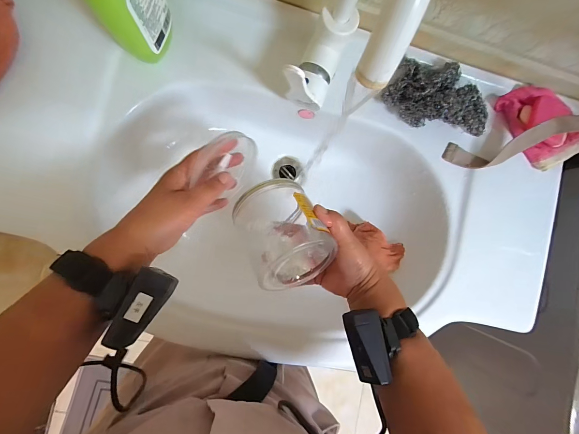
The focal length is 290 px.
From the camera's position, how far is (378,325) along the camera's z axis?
0.952ft

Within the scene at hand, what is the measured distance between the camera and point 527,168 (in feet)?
1.59

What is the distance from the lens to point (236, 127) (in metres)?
0.49

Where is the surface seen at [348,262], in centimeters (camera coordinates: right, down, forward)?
(6.7, 5.2, 33.5)

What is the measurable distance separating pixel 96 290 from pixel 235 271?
0.23m

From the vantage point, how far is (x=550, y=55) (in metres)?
0.41

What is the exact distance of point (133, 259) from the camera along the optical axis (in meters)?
0.27

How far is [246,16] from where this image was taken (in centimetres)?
42.2

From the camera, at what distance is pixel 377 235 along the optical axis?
0.52m

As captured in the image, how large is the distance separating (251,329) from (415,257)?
30.1 cm

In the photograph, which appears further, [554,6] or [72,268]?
[554,6]

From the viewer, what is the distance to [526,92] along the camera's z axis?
47.1cm

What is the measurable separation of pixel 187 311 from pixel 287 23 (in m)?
0.45

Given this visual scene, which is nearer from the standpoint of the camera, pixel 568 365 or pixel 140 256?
pixel 140 256

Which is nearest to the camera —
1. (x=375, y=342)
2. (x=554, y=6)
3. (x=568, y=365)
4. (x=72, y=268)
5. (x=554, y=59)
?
(x=72, y=268)

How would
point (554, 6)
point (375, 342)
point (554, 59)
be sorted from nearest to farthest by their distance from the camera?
point (375, 342), point (554, 6), point (554, 59)

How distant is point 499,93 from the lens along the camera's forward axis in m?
0.49

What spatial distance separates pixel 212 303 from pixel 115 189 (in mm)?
218

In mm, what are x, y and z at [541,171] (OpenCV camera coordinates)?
(415, -75, 482)

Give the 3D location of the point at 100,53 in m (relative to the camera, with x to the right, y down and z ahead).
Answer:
(-0.252, -0.218, 0.388)

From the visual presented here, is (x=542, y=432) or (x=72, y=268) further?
(x=542, y=432)

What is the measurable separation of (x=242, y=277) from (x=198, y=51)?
34.3 centimetres

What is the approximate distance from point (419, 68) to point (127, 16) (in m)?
0.39
